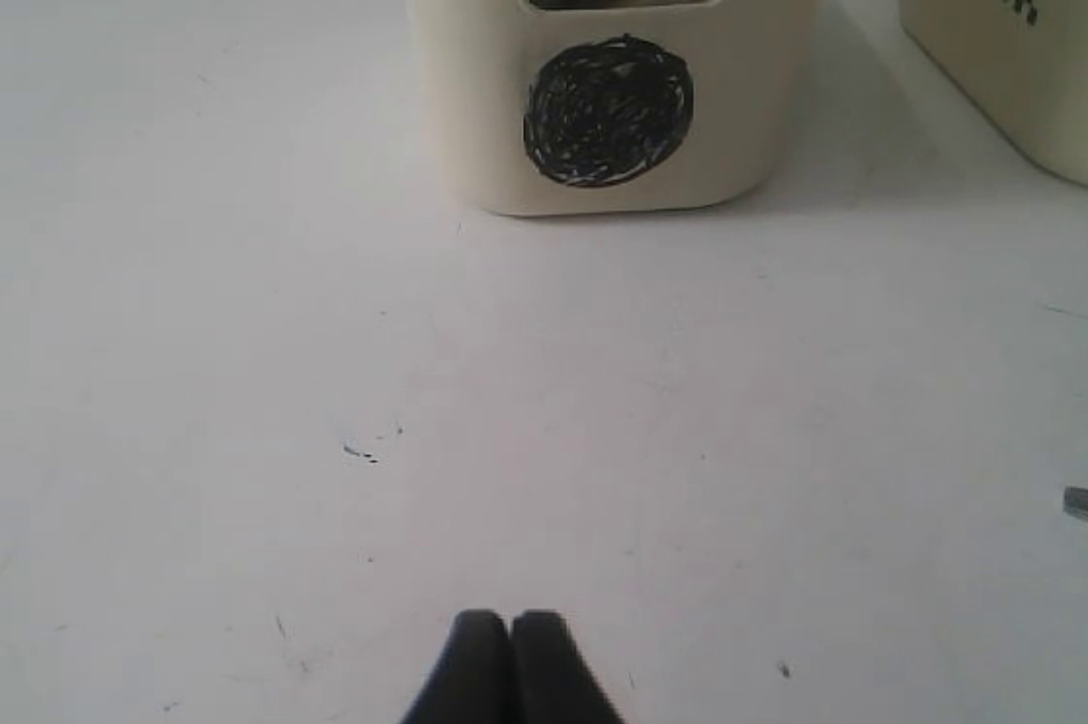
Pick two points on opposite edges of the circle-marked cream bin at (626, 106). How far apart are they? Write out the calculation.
Real span: about 14.9 cm
Opposite edges: (430, 107), (788, 107)
Span in pixels = 788 - 430 = 358 px
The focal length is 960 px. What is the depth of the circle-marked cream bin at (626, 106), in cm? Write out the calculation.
Depth = focal length * real span / span in pixels = 960 * 14.9 / 358 = 40.0 cm
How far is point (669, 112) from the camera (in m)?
0.387
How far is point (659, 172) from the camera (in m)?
0.408
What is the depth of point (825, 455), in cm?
31.6
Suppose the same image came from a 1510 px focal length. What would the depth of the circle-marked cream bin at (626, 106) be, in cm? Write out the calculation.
Depth = focal length * real span / span in pixels = 1510 * 14.9 / 358 = 62.8 cm
